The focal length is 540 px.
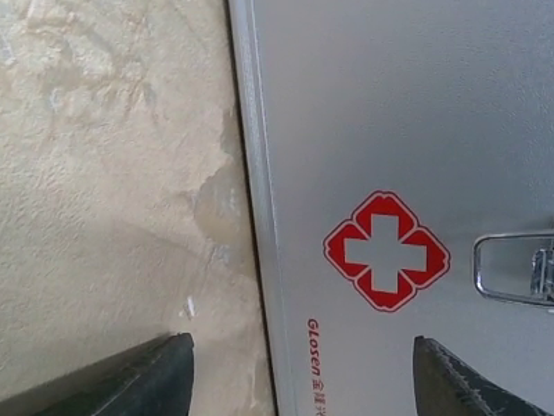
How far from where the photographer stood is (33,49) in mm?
108

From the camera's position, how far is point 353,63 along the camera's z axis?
0.15 m

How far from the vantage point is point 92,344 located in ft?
0.40

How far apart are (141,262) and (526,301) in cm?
10.6

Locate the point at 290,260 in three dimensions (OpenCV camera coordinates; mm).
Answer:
(5, 18, 184)

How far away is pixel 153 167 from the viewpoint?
140mm

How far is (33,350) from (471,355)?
4.82 inches

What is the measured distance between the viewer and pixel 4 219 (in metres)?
0.10

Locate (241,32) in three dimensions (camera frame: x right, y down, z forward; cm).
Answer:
(-1.0, -5.1, 16.6)

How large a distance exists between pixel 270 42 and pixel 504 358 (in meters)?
0.12

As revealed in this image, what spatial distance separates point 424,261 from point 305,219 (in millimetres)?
41

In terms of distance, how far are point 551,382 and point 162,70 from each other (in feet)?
0.46

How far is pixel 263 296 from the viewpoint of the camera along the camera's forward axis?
195 millimetres

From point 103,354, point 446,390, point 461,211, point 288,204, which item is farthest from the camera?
point 288,204

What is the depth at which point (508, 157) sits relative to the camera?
0.14m

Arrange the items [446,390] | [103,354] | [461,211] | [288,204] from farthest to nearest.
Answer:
[288,204]
[461,211]
[103,354]
[446,390]

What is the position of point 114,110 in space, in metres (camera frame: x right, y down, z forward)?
(-0.036, -0.022, 0.127)

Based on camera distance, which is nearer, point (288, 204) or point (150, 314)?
point (150, 314)

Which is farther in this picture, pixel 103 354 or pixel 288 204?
pixel 288 204

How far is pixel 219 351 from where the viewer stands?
0.17 m

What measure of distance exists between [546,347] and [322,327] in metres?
0.07

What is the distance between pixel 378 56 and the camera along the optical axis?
0.15m
